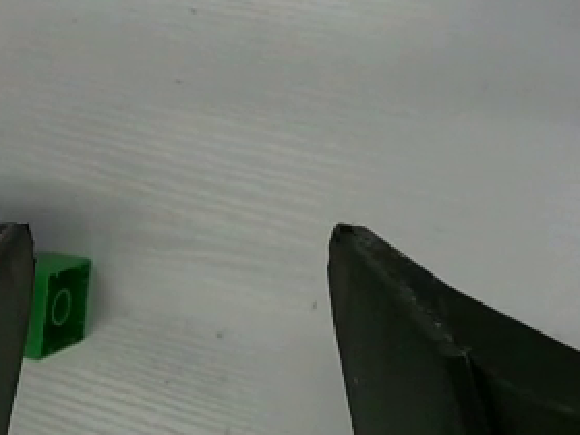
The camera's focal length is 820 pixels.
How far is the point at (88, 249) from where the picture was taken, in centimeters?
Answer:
Approximately 30.2 cm.
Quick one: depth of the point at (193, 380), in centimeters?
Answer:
It's 29.6 cm away.
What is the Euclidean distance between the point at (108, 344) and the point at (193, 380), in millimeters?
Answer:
Estimated: 35 mm.
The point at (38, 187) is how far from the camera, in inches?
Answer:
Somewhere near 12.0 in.
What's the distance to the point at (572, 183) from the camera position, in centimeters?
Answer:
I'd estimate 25.9 cm.
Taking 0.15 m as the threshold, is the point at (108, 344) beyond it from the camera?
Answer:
Yes
